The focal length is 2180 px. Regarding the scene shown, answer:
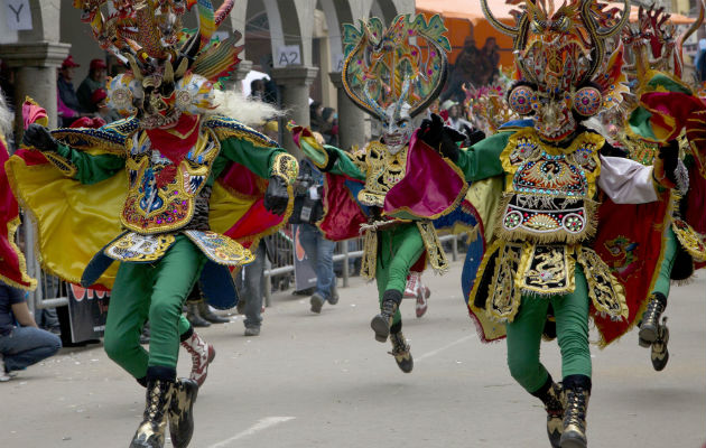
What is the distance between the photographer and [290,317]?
2272cm

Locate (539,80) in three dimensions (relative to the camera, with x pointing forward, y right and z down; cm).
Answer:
(1049, 90, -69)

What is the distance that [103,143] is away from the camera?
1188 cm

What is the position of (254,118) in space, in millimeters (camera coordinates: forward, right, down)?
(12524, -563, -608)

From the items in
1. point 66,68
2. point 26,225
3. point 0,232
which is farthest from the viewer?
point 66,68

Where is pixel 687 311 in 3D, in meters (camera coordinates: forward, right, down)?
(21.85, 3.35, 0.88)

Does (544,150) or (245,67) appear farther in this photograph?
(245,67)

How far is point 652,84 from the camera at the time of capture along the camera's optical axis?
9.77 meters

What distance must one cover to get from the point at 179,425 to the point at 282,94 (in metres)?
22.1

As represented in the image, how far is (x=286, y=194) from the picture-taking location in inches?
435

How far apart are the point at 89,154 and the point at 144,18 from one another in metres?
1.09

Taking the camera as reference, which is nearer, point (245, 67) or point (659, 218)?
point (659, 218)

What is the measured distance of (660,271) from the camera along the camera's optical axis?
1200 cm

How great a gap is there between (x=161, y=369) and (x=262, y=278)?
1120cm

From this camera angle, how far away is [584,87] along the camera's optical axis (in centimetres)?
1042

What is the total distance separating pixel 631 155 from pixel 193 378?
4583 mm

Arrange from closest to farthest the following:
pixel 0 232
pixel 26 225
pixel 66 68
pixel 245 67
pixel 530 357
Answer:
pixel 530 357 < pixel 0 232 < pixel 26 225 < pixel 66 68 < pixel 245 67

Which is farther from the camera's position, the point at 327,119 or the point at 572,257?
the point at 327,119

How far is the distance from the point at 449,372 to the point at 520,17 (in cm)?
495

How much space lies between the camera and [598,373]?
15129mm

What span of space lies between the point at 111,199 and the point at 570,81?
3129mm

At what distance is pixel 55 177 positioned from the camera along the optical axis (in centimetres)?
1235

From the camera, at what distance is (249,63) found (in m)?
28.4
